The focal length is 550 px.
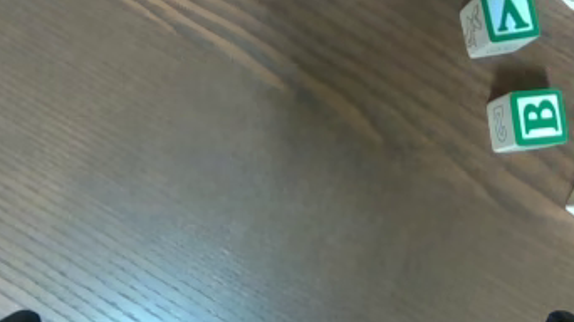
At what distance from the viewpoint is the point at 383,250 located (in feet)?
1.031

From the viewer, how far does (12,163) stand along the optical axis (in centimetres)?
30.7

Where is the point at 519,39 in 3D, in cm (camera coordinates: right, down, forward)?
(12.8, -6.7, 29.8)

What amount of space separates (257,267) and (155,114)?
4.14 inches

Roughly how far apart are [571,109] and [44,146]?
31.1cm

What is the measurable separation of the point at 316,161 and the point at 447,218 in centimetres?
8.3

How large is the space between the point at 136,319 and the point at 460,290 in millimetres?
184

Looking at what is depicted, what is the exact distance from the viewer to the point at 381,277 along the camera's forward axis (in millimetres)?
313

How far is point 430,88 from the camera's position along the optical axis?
324mm

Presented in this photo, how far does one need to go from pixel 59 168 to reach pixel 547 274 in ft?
0.945

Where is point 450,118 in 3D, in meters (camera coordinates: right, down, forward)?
(0.097, -0.026, 0.323)

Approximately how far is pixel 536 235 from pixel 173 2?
10.00 inches

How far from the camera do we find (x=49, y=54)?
31.4cm

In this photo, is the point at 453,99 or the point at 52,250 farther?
the point at 453,99

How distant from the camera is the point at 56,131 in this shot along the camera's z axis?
0.310 metres

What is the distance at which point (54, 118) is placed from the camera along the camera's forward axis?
0.311 meters

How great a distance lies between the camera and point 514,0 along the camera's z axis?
300mm

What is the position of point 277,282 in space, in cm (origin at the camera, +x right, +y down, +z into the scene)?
(-0.5, 6.9, 30.9)

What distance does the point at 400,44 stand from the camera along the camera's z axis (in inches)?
12.83
